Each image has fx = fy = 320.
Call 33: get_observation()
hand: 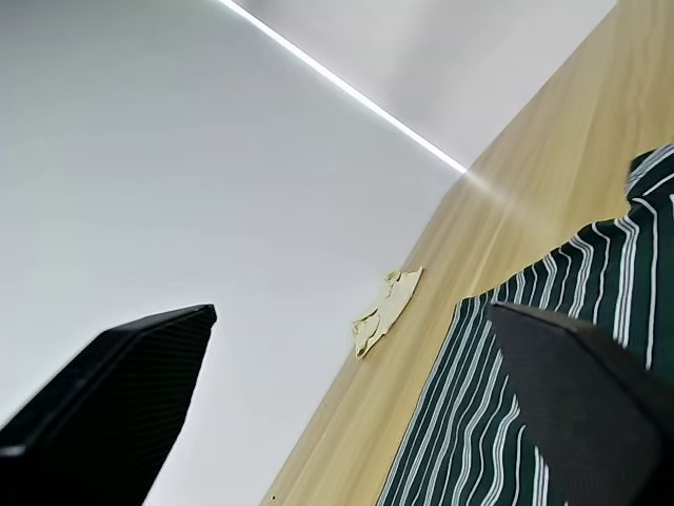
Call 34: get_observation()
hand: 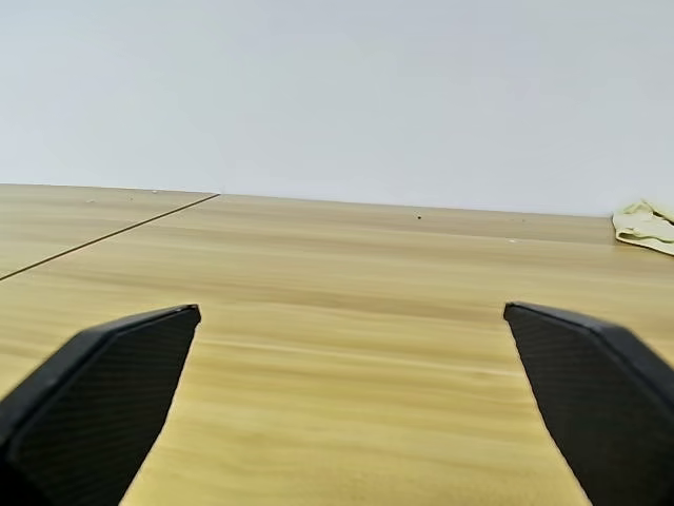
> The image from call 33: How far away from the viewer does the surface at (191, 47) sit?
roughly 85.4 centimetres
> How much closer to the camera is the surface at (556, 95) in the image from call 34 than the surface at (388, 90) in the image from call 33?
41.7 centimetres
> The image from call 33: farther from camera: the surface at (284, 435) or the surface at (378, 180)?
the surface at (378, 180)
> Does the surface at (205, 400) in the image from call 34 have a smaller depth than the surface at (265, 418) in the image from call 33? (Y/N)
Y
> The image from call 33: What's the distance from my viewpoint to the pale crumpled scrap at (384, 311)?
roughly 70.1 centimetres
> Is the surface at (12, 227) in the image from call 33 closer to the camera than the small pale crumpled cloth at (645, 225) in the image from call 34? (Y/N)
N
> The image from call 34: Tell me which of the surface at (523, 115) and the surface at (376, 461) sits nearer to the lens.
the surface at (376, 461)
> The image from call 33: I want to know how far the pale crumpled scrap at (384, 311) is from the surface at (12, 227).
roughly 76.5 centimetres
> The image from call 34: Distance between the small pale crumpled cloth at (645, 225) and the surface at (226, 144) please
roughly 74.0 centimetres
